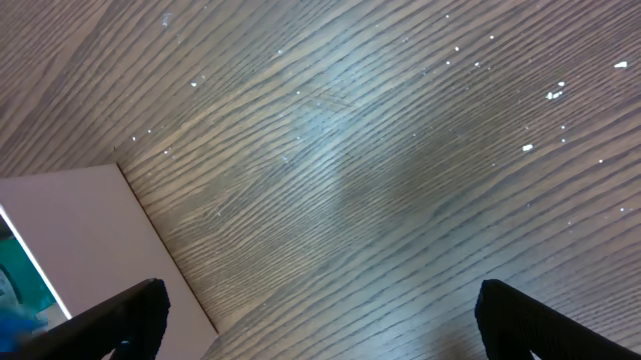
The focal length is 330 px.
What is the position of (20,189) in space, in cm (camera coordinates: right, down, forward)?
(-19.4, 0.7, 21.0)

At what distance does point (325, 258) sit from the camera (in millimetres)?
271

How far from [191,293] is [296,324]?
10.1 centimetres

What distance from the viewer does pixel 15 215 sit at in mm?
200

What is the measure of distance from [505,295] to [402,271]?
7.36 inches

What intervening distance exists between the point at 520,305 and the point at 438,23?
0.211m

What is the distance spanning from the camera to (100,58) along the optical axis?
281 mm

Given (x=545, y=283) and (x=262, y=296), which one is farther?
(x=262, y=296)

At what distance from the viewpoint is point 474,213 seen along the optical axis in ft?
0.799

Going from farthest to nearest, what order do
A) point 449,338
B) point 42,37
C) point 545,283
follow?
point 42,37, point 449,338, point 545,283

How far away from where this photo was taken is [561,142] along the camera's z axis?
0.738ft

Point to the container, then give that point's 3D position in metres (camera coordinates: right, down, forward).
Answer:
(81, 240), at (-0.168, 0.044, 0.229)

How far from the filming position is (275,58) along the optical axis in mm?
253

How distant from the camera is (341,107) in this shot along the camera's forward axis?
0.819ft

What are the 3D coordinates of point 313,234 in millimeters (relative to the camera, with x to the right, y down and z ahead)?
(-3, 46, 270)

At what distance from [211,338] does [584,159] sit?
1.085ft

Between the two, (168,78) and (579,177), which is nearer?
(579,177)

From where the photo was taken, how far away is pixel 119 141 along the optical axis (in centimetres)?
29.1
